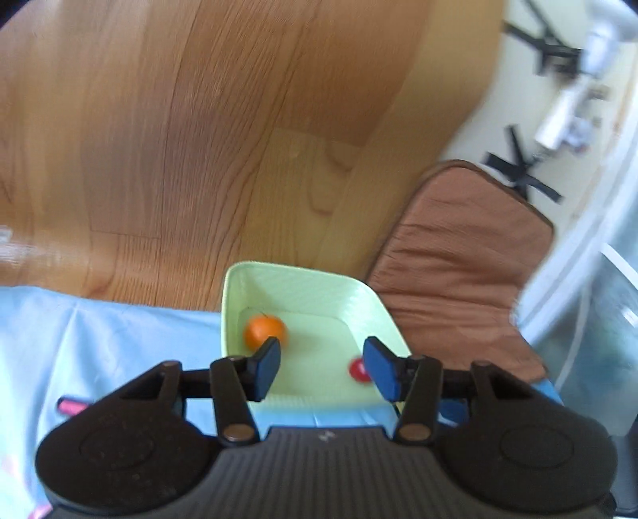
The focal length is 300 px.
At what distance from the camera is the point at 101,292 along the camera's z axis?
24.9 centimetres

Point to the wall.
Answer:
(554, 82)

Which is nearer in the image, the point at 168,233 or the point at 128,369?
the point at 128,369

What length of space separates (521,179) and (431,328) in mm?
254

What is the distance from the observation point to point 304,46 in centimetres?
18.2

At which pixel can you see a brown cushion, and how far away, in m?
[463,272], 0.414 m

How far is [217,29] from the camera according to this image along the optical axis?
0.520 ft

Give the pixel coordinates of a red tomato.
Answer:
[357,369]

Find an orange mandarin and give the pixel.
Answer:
(264, 330)

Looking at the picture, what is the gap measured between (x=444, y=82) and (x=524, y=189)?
23.3cm

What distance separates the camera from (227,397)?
7.4 centimetres

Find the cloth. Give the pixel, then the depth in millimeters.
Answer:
[100, 343], 197 millimeters

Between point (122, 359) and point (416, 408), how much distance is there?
0.776ft

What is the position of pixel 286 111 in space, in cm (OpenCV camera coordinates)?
(-3.4, -14.0, 22.7)

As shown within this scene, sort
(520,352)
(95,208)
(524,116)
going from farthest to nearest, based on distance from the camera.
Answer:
1. (520,352)
2. (524,116)
3. (95,208)

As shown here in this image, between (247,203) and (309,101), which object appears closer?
(309,101)

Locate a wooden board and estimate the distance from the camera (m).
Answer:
(199, 140), 0.230 m

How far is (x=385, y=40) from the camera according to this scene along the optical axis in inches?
7.27

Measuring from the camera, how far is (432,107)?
9.28 inches

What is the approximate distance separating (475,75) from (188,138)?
0.27m

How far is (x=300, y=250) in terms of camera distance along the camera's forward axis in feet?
1.16

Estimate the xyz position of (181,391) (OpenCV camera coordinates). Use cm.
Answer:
(-4.4, 3.6, 7.8)

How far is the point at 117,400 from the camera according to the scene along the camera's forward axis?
60 mm
